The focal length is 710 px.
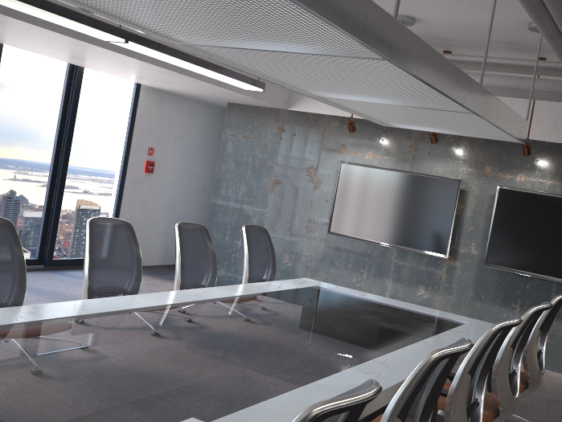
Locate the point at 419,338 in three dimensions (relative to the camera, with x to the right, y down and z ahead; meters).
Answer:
(0.92, 0.85, 4.73)

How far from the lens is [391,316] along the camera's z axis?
538 cm

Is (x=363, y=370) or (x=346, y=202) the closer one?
(x=363, y=370)

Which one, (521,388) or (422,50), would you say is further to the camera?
(521,388)

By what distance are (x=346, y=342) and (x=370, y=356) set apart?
10.8 inches

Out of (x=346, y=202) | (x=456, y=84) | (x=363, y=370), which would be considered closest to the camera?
(x=363, y=370)

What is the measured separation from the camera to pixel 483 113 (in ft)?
16.0

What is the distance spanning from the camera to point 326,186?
934 cm

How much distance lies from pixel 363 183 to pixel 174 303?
4782 mm

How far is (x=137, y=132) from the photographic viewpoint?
997 centimetres

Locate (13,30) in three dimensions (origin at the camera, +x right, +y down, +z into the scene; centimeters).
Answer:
(-243, -164, 657)

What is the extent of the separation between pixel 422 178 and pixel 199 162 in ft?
13.4

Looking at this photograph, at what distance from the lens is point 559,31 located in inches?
171

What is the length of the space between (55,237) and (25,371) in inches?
256

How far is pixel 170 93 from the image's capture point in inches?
410

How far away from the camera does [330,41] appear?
3262 millimetres

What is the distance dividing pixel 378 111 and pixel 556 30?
1818 mm

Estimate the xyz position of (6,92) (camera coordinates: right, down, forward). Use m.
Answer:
(-3.09, -1.34, 8.19)

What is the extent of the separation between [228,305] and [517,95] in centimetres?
370

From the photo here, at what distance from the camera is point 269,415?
2.77m

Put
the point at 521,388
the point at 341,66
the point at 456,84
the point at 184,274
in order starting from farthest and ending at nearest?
the point at 184,274, the point at 521,388, the point at 456,84, the point at 341,66

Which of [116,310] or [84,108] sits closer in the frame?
[116,310]

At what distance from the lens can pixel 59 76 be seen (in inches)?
345
